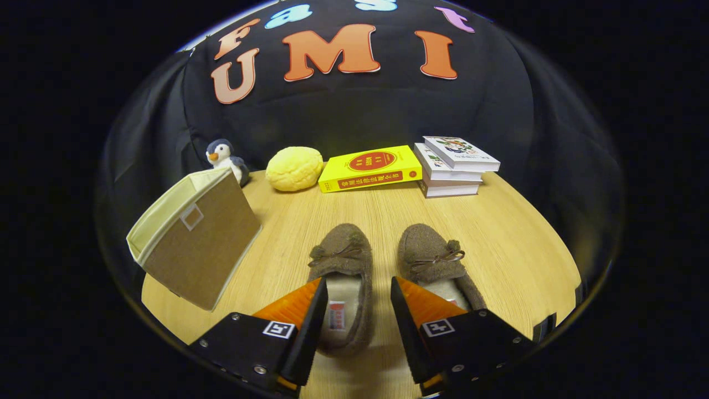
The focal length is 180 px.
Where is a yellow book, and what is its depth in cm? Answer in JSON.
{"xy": [385, 165], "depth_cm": 45.2}
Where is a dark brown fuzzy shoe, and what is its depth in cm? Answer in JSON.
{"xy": [340, 264], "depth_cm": 18.7}
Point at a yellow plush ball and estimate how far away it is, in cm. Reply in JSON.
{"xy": [294, 168], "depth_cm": 43.1}
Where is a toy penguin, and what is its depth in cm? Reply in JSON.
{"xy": [220, 148], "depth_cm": 42.8}
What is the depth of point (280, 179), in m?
0.434
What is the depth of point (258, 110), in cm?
56.6
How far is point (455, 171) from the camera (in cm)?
40.2
